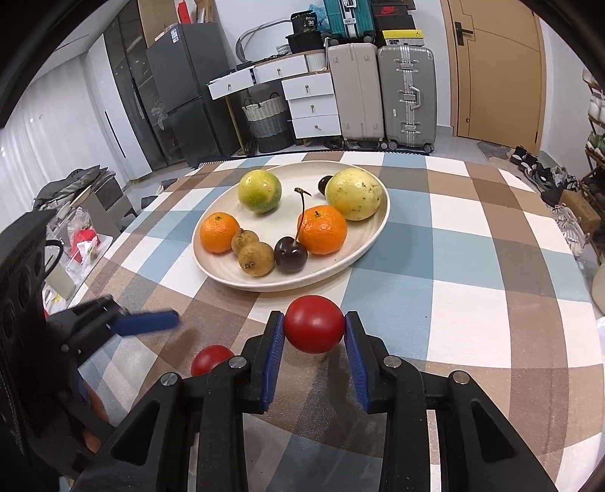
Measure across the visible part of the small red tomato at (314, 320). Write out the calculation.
Real span ≈ 3.0 cm
Endpoints: (314, 295), (314, 353)
Apparent span = 353 - 295 = 58 px
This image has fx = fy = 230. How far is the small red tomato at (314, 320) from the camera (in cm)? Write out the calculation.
Depth = focal length × real span / apparent span = 230 × 3.0 / 58 = 11.9 cm
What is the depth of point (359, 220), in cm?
21.4
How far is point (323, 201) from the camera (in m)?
0.248
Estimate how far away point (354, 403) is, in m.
0.114
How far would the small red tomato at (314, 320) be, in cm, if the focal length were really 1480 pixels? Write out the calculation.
Depth = focal length × real span / apparent span = 1480 × 3.0 / 58 = 76.6 cm
